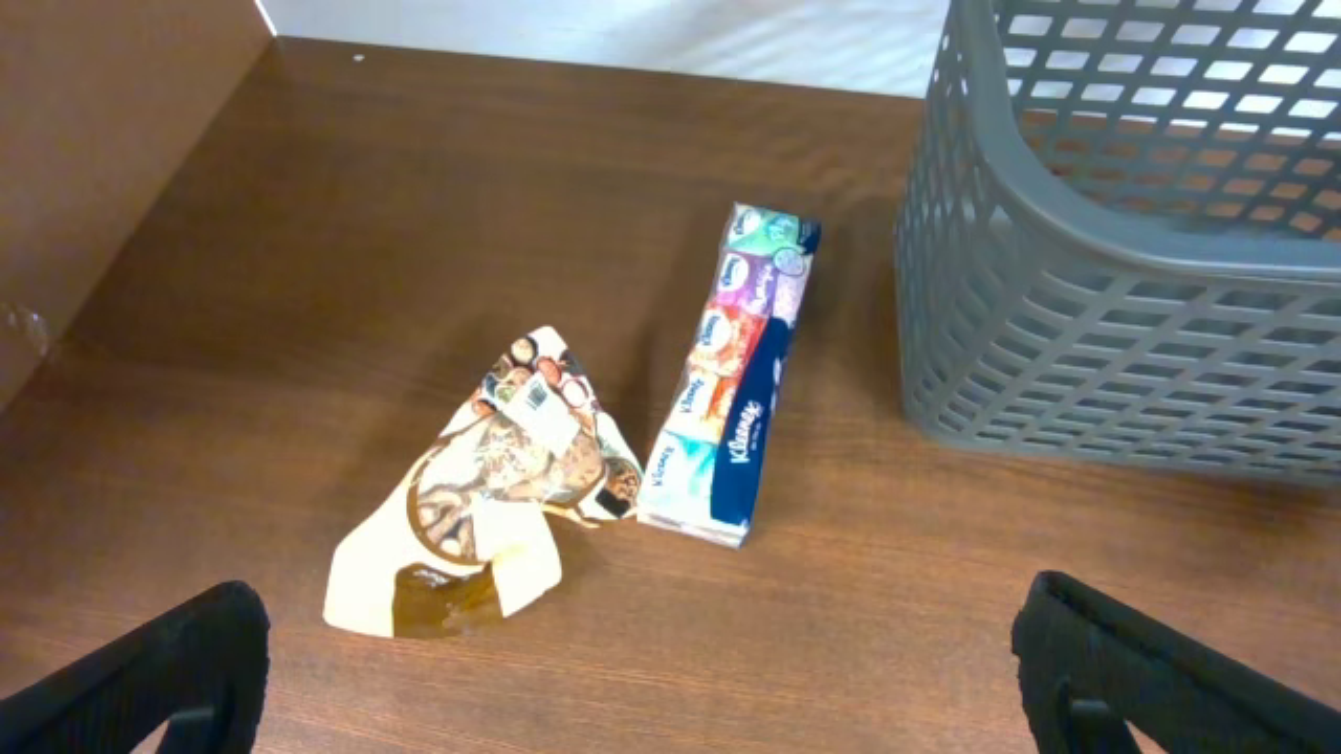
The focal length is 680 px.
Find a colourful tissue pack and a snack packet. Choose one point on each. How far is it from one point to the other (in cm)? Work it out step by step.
Colourful tissue pack: at (705, 463), depth ≈ 44.0 cm
Snack packet: at (445, 564), depth ≈ 42.5 cm
Gap across the image ≈ 17.4 cm
Depth gap = 44.0 - 42.5 = 1.5 cm
Straight-line distance = sqrt(gap across the image^2 + depth gap^2) = sqrt(17.4^2 + 1.5^2) = 17.5 cm
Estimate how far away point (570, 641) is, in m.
0.442
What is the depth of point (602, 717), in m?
0.421
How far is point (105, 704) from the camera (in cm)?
6.7
